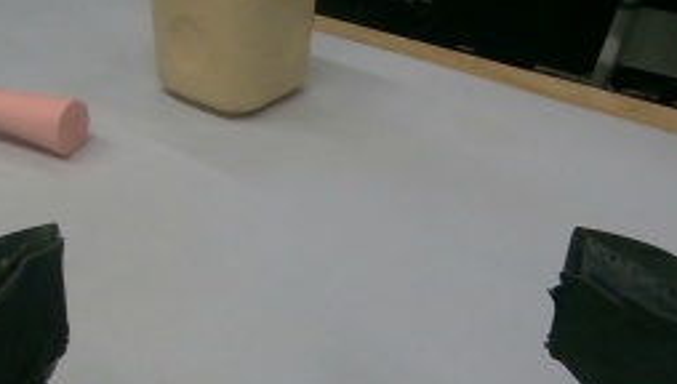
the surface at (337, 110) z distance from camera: 38 centimeters
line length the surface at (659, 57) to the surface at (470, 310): 160 centimeters
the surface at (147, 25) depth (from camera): 49 centimeters
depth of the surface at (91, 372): 19 centimeters
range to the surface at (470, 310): 24 centimeters
